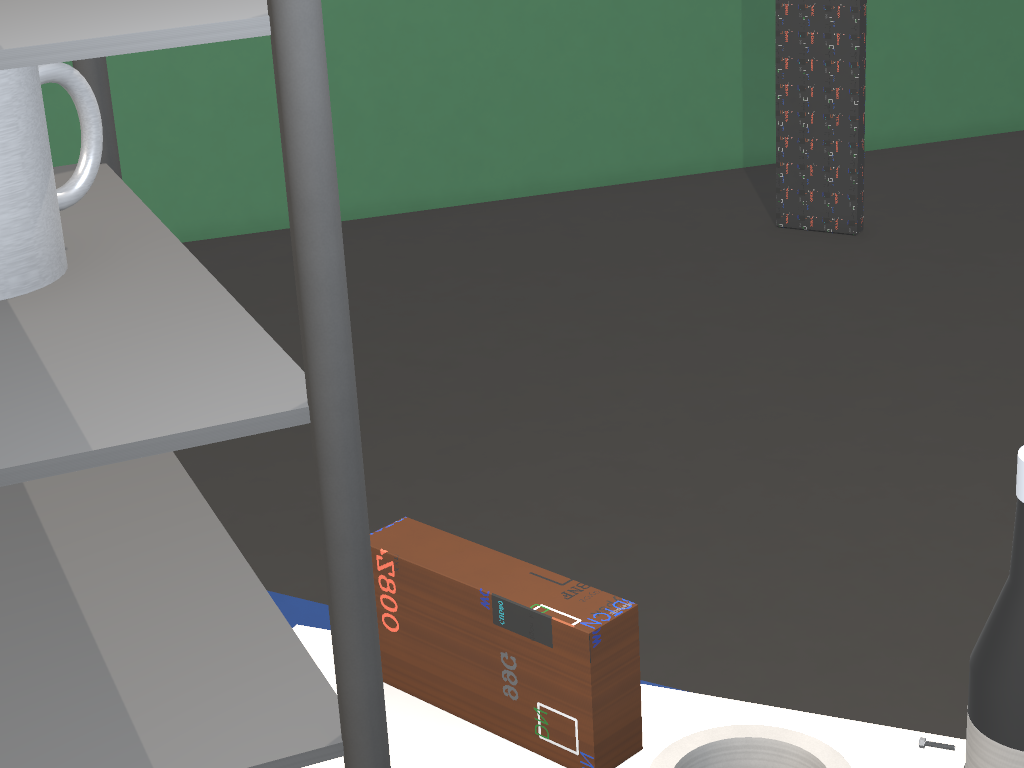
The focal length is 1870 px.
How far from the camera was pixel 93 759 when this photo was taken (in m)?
0.712

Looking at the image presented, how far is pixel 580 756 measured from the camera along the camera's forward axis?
36.87 inches

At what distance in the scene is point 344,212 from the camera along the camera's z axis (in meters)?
4.208

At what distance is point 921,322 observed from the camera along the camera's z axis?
3.398 metres

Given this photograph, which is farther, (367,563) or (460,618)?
(460,618)

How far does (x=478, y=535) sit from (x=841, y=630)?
568 mm

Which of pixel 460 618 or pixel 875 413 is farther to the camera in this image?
pixel 875 413

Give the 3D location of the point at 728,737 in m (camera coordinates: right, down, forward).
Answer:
(0.107, 0.174, 0.922)

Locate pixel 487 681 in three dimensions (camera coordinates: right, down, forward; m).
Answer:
(-0.013, 0.154, 0.970)

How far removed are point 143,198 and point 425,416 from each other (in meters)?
1.250

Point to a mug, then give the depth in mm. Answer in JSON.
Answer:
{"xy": [33, 175], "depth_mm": 795}

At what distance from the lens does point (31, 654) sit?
31.12 inches

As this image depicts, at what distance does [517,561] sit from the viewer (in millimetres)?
978

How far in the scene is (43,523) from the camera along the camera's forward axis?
2.993 ft

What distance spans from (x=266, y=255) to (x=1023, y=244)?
5.172 ft

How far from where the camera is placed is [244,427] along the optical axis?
65.6cm

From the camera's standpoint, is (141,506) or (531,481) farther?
(531,481)

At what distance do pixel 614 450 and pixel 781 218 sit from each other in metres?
1.207
